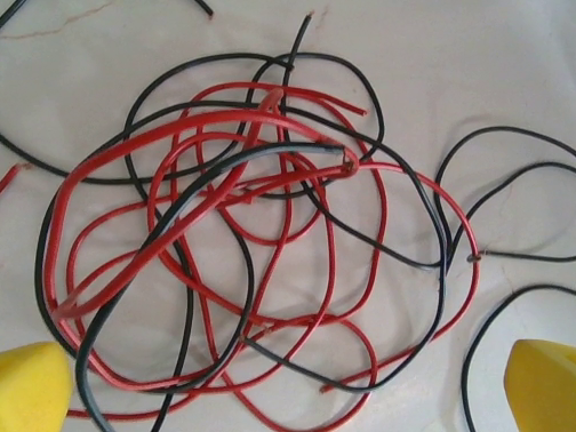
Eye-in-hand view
Operator: Please tell me the depth of the table @ (x=485, y=28) as seen from the camera.
[A] 12 in
[B] 7 in
[C] 2 in
[D] 4 in
Robot: [A]
Operator: how far pixel (x=548, y=369) from the table @ (x=485, y=28)
[A] 11 in
[B] 25 in
Robot: [A]
Operator: Estimate the distance from the camera to pixel (x=548, y=369).
[A] 5 in
[B] 3 in
Robot: [B]
Operator: What is the depth value of pixel (x=210, y=295)?
[A] 28 in
[B] 16 in
[C] 9 in
Robot: [C]
Operator: Checking: how far is pixel (x=495, y=392) from my camera right now?
[A] 11 in
[B] 22 in
Robot: [A]
Operator: Find the distance between pixel (x=142, y=330) and the camera.
[A] 6 in
[B] 9 in
Robot: [B]
Operator: Pixel (x=255, y=42) closer than pixel (x=53, y=149)?
[A] Yes
[B] No
Robot: [B]
Operator: Can you estimate how far pixel (x=495, y=392) is from pixel (x=142, y=330)?
[A] 8 in
[B] 5 in
[C] 2 in
[D] 3 in
Robot: [A]
